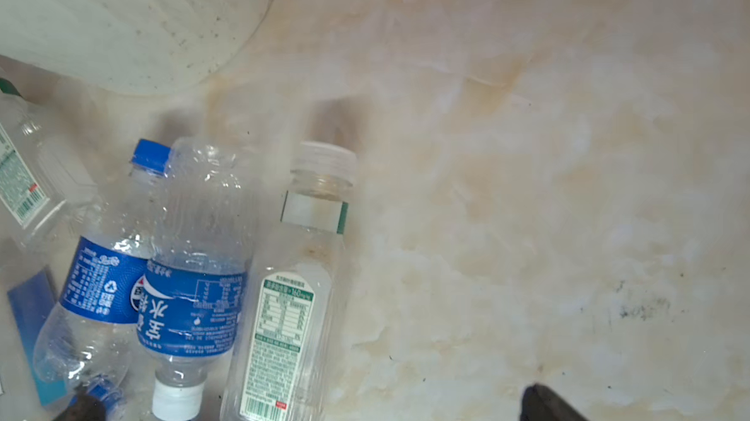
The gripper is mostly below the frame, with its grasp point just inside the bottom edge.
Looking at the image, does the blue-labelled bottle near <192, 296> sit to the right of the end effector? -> no
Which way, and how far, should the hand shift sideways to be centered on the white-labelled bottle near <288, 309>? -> left by 1.1 centimeters
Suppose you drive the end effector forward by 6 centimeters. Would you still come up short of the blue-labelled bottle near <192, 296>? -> yes
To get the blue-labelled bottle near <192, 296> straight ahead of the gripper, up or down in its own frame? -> down
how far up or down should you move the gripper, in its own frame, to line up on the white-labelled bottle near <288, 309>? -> down by 8.4 centimeters
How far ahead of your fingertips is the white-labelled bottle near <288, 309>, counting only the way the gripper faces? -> about 11.7 centimeters
